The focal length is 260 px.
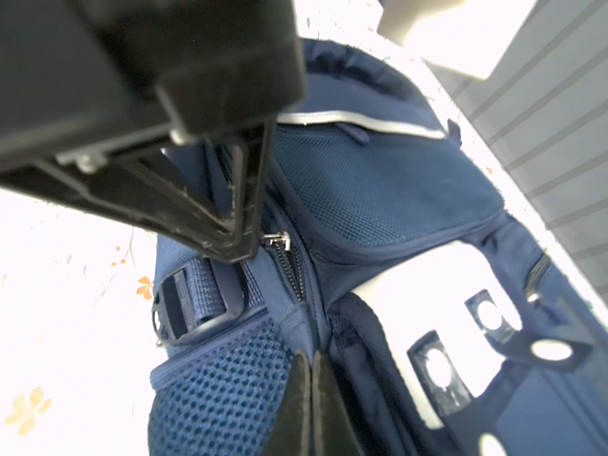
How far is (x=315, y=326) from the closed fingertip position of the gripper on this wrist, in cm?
1.4

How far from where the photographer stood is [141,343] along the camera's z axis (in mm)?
165

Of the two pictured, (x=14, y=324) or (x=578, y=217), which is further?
(x=578, y=217)

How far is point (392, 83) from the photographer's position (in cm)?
25.2

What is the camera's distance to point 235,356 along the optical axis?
0.324 feet

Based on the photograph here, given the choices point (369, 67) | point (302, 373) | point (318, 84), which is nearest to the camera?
point (302, 373)

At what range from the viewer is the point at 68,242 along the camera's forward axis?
0.572 feet

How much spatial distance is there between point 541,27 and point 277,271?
543 millimetres

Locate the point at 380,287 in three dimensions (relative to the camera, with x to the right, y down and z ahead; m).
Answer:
(0.037, 0.027, 0.122)

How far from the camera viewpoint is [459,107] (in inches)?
19.38

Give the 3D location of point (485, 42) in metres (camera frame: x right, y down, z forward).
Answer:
(0.049, -0.047, 0.066)

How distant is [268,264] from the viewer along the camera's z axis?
0.373 feet

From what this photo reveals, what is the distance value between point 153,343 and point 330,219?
5.30 inches

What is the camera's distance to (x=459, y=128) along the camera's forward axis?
0.43m

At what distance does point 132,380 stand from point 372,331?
0.15 m

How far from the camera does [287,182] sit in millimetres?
137

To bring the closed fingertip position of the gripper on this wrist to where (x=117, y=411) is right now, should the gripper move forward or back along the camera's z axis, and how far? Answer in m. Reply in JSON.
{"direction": "forward", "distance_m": 0.054}

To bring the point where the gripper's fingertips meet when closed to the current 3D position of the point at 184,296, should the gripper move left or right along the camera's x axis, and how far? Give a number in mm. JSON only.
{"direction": "left", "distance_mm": 52}

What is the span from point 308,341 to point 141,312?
13.2 centimetres

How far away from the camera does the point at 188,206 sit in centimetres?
9.5

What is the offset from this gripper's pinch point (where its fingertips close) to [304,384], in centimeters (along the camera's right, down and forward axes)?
(-0.3, -0.6, -2.0)

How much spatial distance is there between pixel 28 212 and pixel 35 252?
0.03 meters

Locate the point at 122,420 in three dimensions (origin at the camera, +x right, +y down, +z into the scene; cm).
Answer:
(-10.0, 10.0, 14.9)

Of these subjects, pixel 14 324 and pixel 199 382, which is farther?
pixel 14 324

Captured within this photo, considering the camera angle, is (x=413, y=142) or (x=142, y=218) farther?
(x=413, y=142)

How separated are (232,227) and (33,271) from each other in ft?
0.48

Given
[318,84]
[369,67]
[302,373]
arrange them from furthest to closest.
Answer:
[369,67], [318,84], [302,373]
